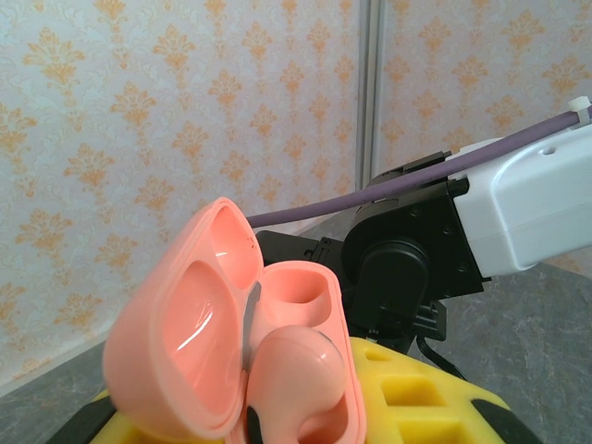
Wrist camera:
Who's closer to the camera, the spot at pixel x=506, y=91 or the spot at pixel x=141, y=110?
1: the spot at pixel x=506, y=91 2: the spot at pixel x=141, y=110
2
Guess how far the open salmon-pink charging case @ x=177, y=351 is from the lens.
1: 5.6 cm 2: 3.0 cm
1
Checking: how far is the spot at pixel x=425, y=147 from my camera right now?
1: 74.1 cm 2: 106.6 cm
1
How much distance separates the camera from the spot at pixel x=469, y=365?
1: 78.7 cm 2: 42.5 cm 3: 269.8 cm 4: 145.7 cm
2
What's the 3D distance the spot at pixel x=425, y=147 to the open salmon-pink charging case @ x=177, y=351?
1: 41.3 cm 2: 76.5 cm 3: 22.3 cm 4: 141.4 cm
2
Estimate the distance from the camera to the spot at pixel x=167, y=322.
1: 5.5 cm 2: 3.5 cm
1
